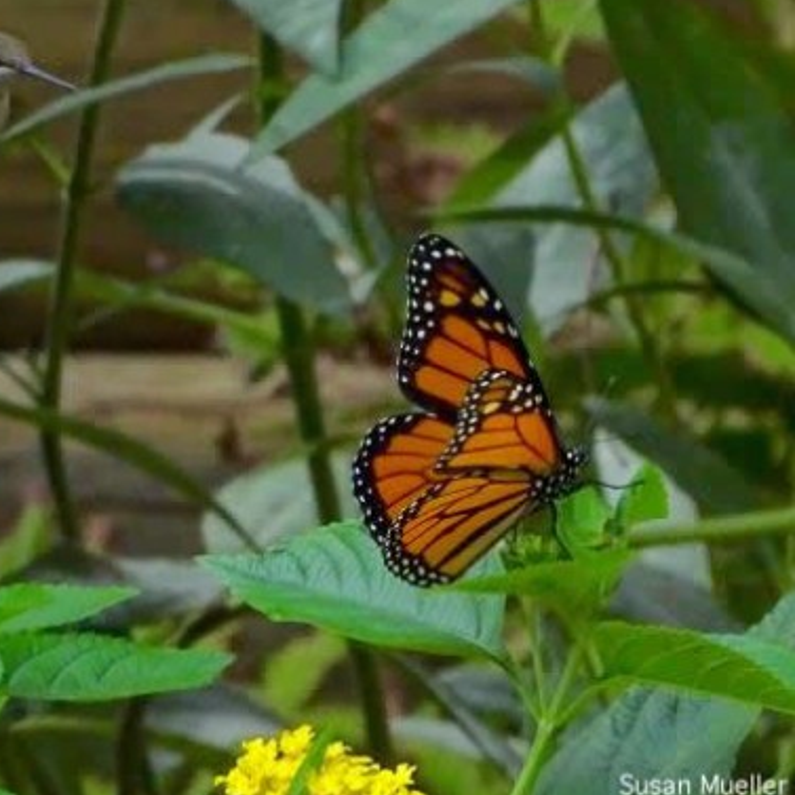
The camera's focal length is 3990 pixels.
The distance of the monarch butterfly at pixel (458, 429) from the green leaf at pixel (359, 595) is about 0.046 metres.
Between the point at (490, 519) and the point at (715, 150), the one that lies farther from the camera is the point at (715, 150).
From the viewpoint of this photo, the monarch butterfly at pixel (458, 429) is 0.916 metres away.
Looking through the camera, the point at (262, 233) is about 1.456 metres away.
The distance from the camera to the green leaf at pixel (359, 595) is 0.904 metres.
